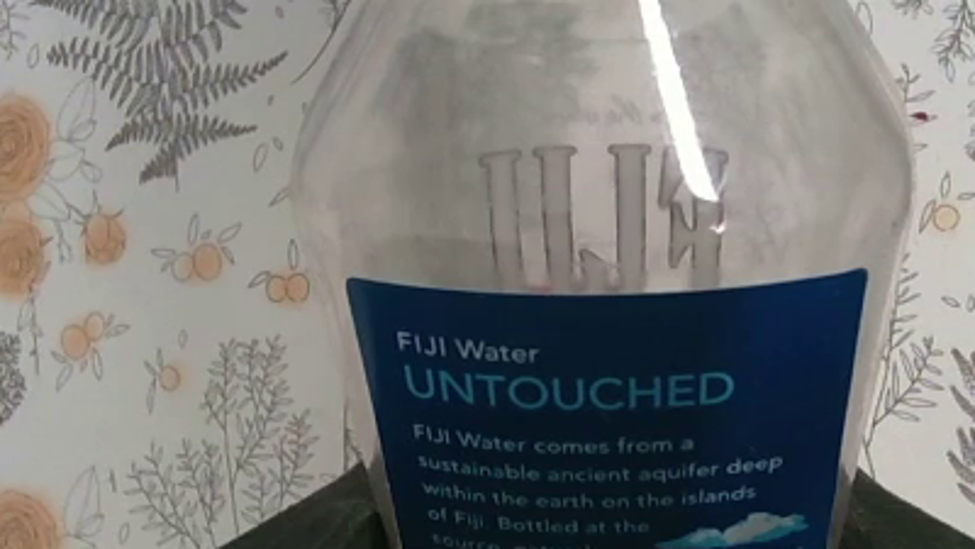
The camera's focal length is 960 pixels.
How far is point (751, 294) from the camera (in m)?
0.07
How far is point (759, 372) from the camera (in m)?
0.07
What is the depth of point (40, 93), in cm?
35.3
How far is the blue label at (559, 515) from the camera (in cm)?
8.6
